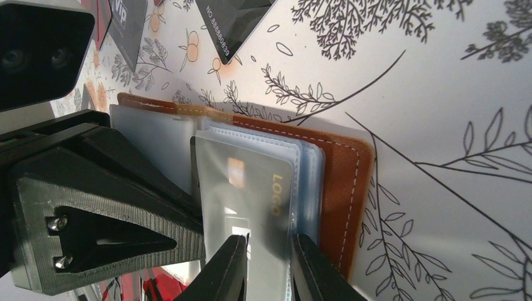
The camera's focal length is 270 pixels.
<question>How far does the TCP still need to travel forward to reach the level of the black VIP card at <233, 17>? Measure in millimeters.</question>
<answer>It's 54 mm.</answer>
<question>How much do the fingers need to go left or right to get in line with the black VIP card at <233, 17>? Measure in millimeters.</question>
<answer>It comes to 17 mm left.</answer>
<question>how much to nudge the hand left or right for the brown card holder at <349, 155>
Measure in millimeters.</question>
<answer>About 24 mm right.</answer>
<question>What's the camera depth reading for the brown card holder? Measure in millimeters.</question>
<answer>It's roughly 84 mm from the lens.</answer>
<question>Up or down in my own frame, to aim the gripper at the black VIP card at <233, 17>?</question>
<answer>It's up.</answer>
